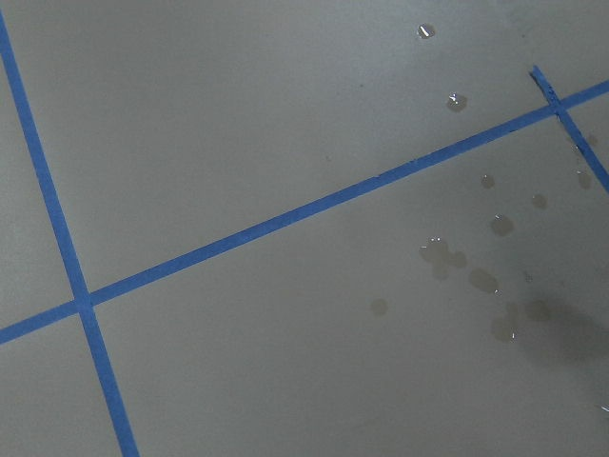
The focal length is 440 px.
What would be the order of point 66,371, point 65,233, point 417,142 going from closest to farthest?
point 66,371 < point 65,233 < point 417,142

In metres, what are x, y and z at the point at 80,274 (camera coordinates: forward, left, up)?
(0.321, 0.163, -0.032)

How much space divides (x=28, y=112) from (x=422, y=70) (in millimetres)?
324

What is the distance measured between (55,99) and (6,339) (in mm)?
189

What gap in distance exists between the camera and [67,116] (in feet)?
1.159

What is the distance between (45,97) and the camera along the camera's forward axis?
0.357 m

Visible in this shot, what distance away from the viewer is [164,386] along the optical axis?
0.304 metres

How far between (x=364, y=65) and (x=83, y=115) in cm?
23.4

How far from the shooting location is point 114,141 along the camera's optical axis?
0.349m

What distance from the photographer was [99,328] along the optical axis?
31.2 centimetres

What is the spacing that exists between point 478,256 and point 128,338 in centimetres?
26.1

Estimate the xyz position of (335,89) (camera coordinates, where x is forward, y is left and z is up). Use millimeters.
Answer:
(367, -25, 117)

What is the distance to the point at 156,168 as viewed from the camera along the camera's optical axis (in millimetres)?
344

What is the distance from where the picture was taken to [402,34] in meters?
0.383

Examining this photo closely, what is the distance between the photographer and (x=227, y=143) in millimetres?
352

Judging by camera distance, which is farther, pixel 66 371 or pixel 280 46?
pixel 280 46

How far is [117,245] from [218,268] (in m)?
0.077

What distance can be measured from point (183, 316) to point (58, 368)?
0.090m

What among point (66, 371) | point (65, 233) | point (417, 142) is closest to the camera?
point (66, 371)

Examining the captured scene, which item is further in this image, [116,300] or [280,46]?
[280,46]

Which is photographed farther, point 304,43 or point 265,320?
point 304,43

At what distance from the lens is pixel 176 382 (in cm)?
30.5

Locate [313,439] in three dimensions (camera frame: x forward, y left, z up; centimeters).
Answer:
(29.8, -0.6, -14.0)
